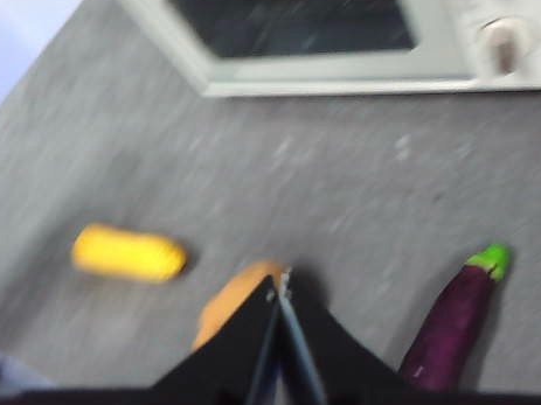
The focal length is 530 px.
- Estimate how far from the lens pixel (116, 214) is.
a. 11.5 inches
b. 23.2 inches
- b
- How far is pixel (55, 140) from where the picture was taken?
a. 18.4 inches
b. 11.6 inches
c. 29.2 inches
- c
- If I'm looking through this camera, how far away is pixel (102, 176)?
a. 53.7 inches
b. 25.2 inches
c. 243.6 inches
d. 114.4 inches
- b
